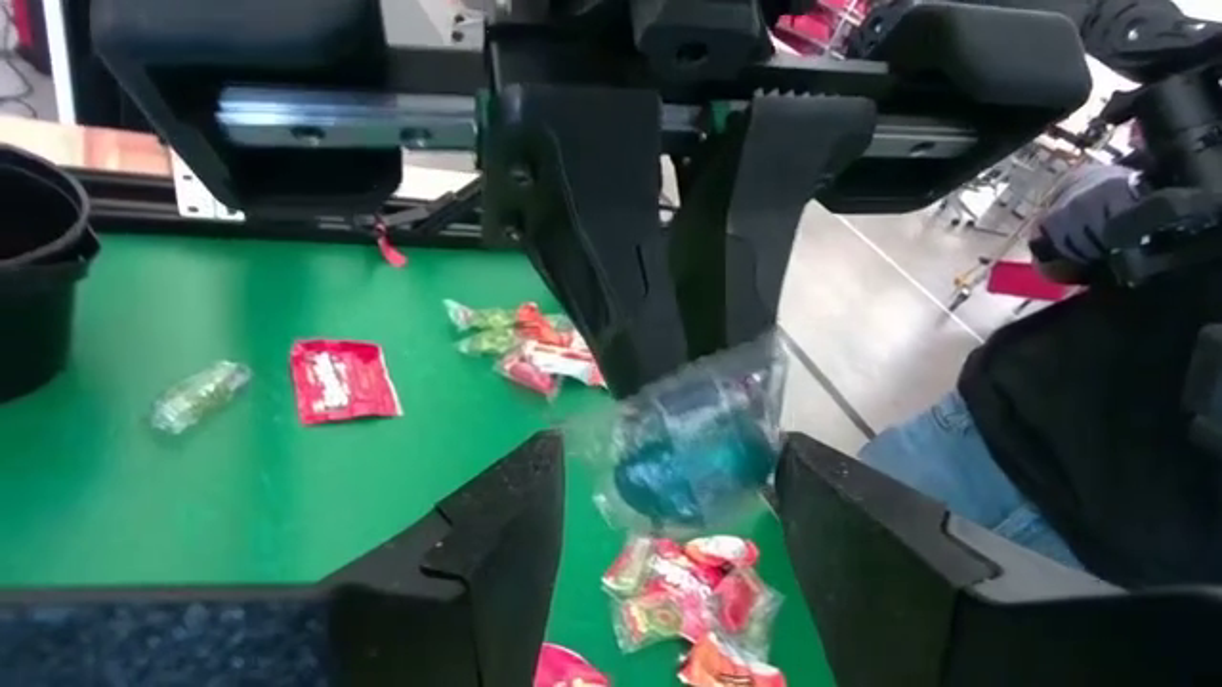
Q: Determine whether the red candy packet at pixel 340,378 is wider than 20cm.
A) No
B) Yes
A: A) No
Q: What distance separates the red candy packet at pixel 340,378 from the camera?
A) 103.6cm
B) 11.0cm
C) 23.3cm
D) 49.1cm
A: D) 49.1cm
